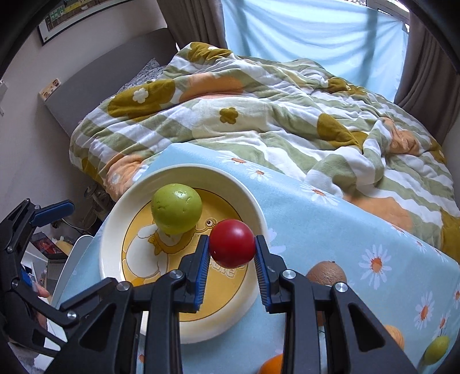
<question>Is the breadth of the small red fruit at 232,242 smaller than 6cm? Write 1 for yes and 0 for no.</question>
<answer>1</answer>
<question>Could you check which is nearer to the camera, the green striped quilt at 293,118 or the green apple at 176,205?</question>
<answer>green apple</answer>
